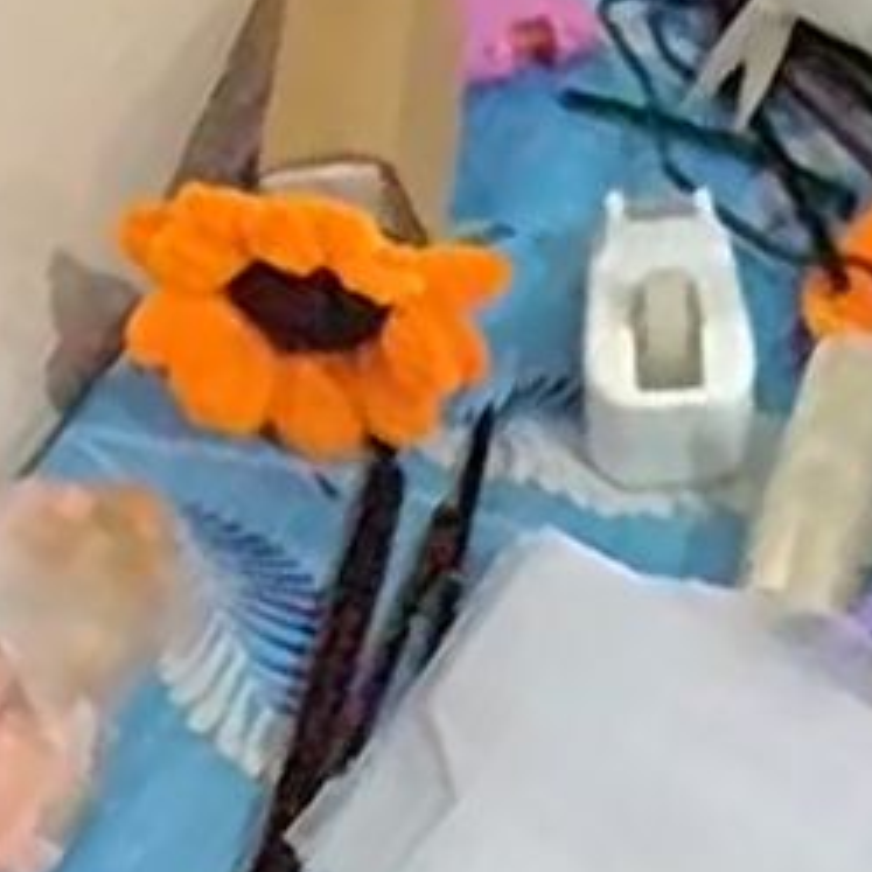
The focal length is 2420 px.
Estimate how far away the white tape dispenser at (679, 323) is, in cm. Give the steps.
Edges: (666, 192), (665, 490)
True span ~ 9.9 cm
Apparent span = sqrt((666 - 665)**2 + (490 - 192)**2) = 298 px
Distance = focal length * true span / apparent span = 2420 * 9.9 / 298 = 80.4 cm
